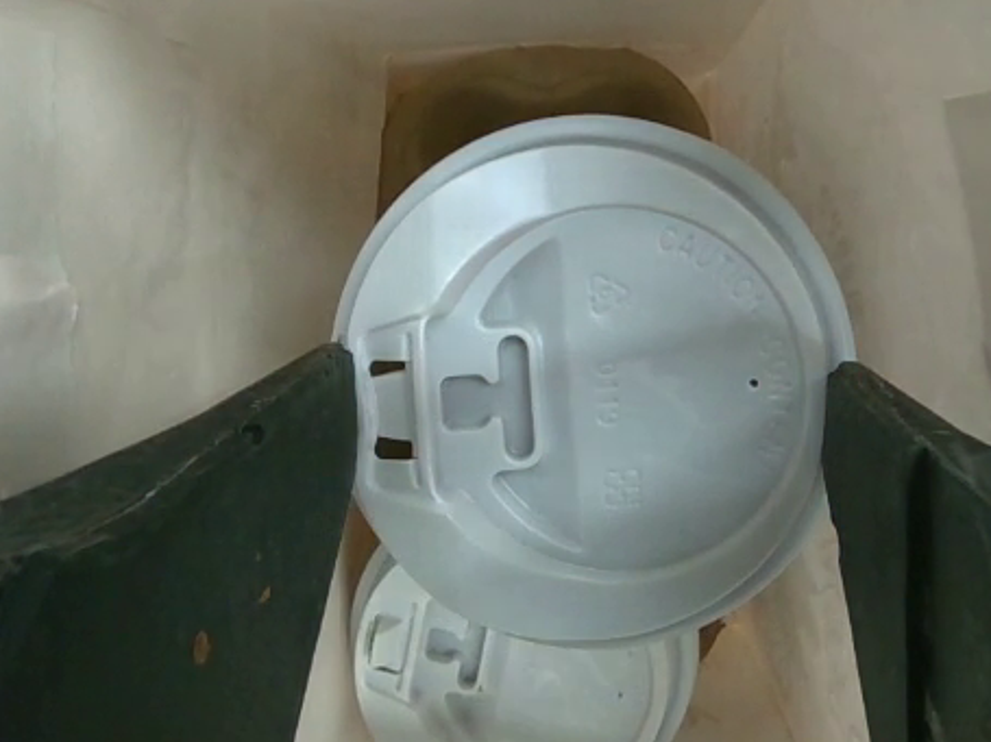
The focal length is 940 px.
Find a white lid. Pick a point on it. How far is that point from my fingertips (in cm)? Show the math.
Where the fingertips would meet: at (589, 375), depth ≈ 14.9 cm
White lid: at (593, 290), depth ≈ 14.6 cm
Ahead = object depth − fingertip depth = 14.6 − 14.9 = -0.3 cm
Right of the fingertips ≈ 0.1 cm
Down from the fingertips ≈ -1.4 cm
Total distance = √(ahead² + right² + down²) = √((-0.3)² + 0.1² + (-1.4)²) = 1.4 cm
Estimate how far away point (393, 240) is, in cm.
14.3
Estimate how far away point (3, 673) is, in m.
0.064
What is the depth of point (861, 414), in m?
0.122
